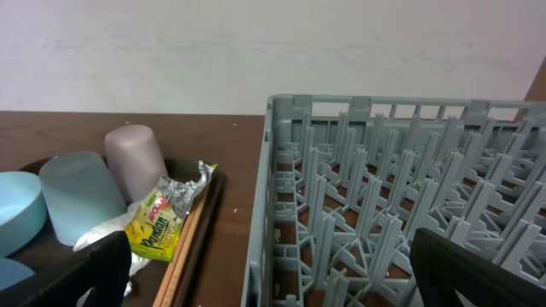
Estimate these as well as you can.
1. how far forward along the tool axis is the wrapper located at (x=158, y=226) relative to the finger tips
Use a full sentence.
Projected onto the approach axis, the distance from the fingertips to the wrapper located at (x=158, y=226) comes to 0.168 m.
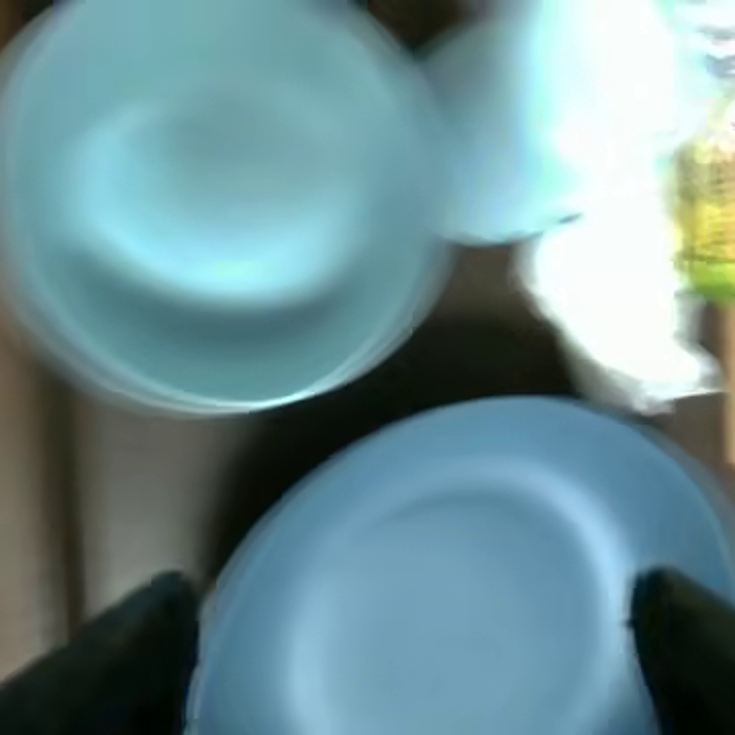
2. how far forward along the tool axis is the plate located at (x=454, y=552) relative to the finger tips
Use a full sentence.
Projected onto the approach axis, the distance from the fingertips to the plate located at (x=454, y=552) comes to 0.127 m.
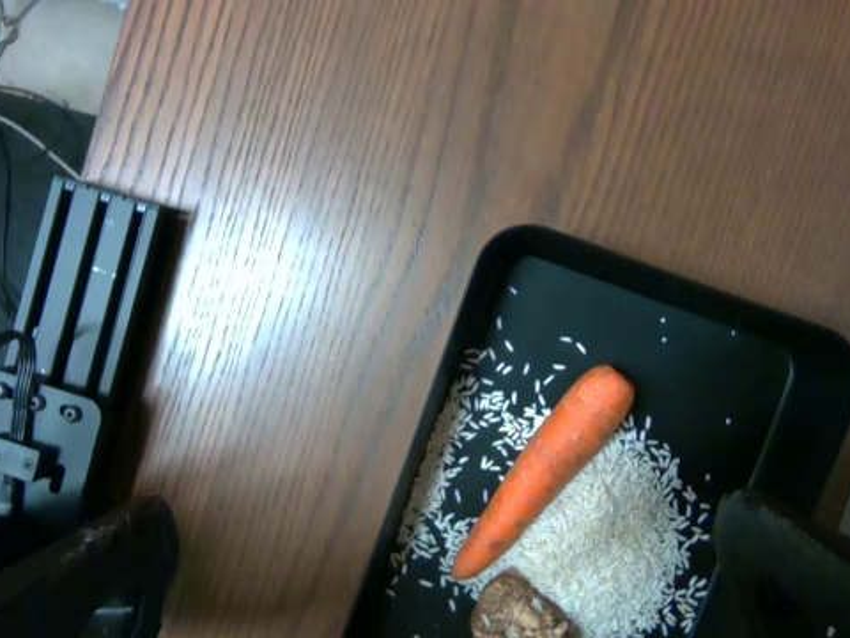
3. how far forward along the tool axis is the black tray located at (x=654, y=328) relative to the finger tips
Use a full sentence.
Projected onto the approach axis, the distance from the fingertips to the black tray located at (x=654, y=328) comes to 0.196 m.
